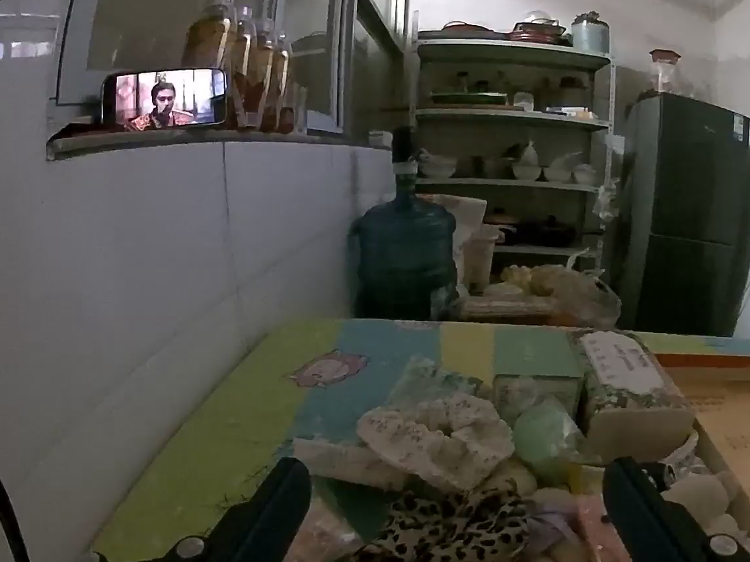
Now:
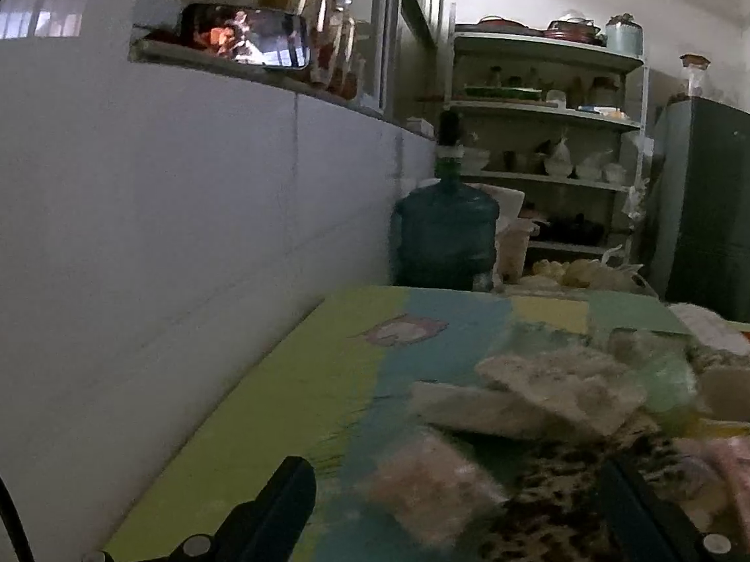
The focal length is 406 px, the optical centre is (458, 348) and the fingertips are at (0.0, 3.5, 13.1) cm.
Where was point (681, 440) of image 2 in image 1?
[551, 492]
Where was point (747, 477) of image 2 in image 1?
[608, 537]
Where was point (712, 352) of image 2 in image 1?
[608, 392]
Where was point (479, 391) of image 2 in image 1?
[347, 448]
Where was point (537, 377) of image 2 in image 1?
[399, 435]
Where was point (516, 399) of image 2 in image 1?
[377, 457]
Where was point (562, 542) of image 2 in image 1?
out of view
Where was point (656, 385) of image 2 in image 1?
[530, 435]
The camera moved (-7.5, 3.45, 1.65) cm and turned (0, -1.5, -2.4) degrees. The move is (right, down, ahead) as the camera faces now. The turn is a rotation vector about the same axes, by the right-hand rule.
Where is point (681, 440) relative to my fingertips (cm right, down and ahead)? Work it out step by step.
In image 1: (551, 492)
Lens distortion: too large to triangulate
Depth by eye ≈ 21.3 cm
Right of the camera ≈ 13.4 cm
Down from the camera ≈ 5.5 cm
From the fingertips = (right, down, depth) - fingertips = (13.4, 5.5, 21.3) - (0.0, 3.5, 13.1) = (13.4, 2.0, 8.2) cm
Would the fingertips close on that exact spot? no
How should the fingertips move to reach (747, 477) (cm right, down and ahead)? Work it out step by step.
In image 1: (608, 537)
Lens distortion: too large to triangulate
Depth by eye ≈ 17.0 cm
Right of the camera ≈ 15.6 cm
Down from the camera ≈ 6.9 cm
From the fingertips = (right, down, depth) - fingertips = (15.6, 6.9, 17.0) - (0.0, 3.5, 13.1) = (15.6, 3.4, 3.9) cm
Would the fingertips close on that exact spot? no
